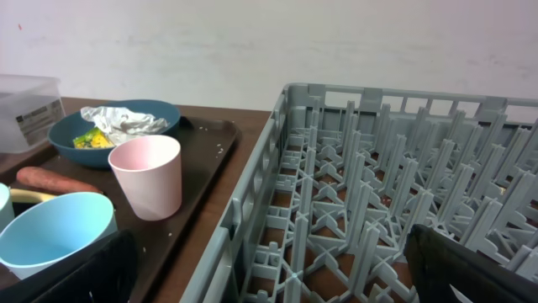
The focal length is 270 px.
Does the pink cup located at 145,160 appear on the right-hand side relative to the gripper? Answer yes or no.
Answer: No.
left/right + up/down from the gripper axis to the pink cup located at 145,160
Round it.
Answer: In the tool frame, pointing the fingers straight at the pink cup located at 145,160 calls for a shift of 15 cm left and 8 cm down.
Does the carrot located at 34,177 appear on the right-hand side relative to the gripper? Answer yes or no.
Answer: No.
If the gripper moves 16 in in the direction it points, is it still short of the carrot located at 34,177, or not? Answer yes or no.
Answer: No.
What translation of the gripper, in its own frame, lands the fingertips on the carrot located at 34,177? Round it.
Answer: The hand-frame displacement from the fingertips to the carrot located at 34,177 is 31 cm left, 11 cm down and 24 cm forward.
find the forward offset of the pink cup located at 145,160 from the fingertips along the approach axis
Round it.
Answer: Along where the gripper points, the separation between its tips and the pink cup located at 145,160 is 23 cm.
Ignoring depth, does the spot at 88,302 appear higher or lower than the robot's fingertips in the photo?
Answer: In the photo, the spot at 88,302 appears lower than the robot's fingertips.
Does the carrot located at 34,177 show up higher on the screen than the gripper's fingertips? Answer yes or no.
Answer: Yes.
